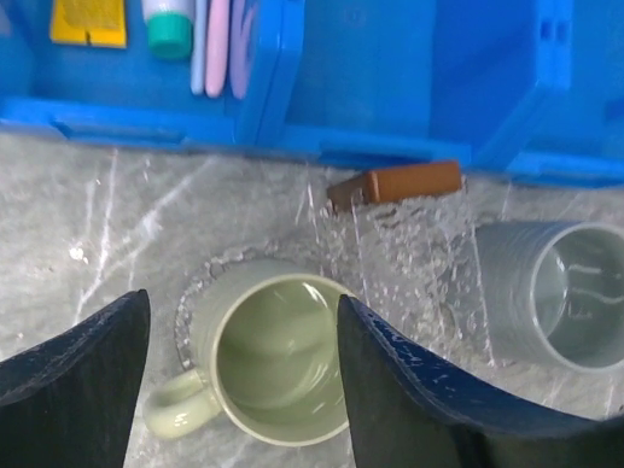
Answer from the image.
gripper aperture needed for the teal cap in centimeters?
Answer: 2.7 centimeters.
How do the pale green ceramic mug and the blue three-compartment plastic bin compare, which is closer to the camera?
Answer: The blue three-compartment plastic bin.
